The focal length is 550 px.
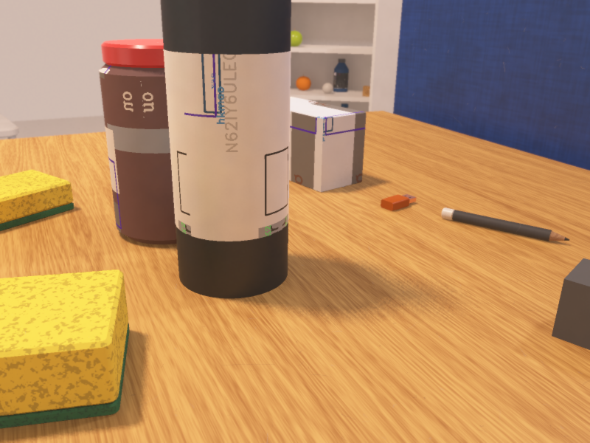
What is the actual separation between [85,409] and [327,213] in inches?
11.64

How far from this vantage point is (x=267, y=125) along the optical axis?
320 mm

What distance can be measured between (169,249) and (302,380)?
0.18m

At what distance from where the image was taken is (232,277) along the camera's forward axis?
34.6 cm

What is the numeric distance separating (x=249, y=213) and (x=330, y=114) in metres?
0.24

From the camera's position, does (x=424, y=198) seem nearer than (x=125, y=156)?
No

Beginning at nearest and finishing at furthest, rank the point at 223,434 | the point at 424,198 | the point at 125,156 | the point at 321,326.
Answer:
the point at 223,434, the point at 321,326, the point at 125,156, the point at 424,198

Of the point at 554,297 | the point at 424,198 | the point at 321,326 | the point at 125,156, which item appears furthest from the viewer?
the point at 424,198

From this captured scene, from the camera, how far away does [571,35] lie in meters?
0.68

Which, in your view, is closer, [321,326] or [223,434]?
[223,434]

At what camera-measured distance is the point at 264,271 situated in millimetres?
353

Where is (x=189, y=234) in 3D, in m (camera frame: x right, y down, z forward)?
(-0.066, 0.008, 0.344)

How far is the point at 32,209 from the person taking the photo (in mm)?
465

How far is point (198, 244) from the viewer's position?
342 mm

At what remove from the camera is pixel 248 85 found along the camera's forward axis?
305mm

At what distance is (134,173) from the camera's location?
15.88 inches

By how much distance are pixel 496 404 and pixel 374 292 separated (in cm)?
11.8

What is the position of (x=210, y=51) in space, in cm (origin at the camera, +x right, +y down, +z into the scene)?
(-4.6, -9.2, 29.6)

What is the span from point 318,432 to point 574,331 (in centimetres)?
16.3

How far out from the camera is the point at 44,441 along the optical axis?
235mm

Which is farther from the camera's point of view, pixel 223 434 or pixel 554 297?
pixel 554 297

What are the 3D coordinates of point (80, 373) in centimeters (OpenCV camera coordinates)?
(-9.3, 6.6, 23.8)

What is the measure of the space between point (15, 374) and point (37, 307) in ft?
0.13
